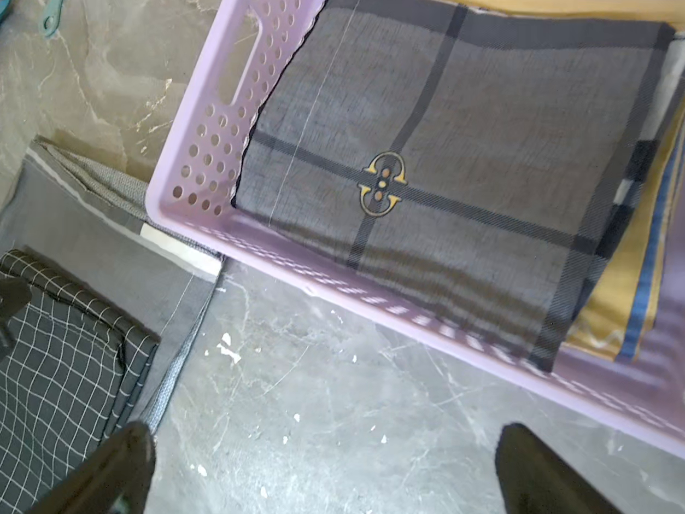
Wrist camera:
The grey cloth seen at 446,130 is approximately 21.8 cm in width.
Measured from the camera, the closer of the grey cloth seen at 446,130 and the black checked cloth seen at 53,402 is the grey cloth.
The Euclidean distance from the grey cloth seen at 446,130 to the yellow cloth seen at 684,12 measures 16.0 cm.
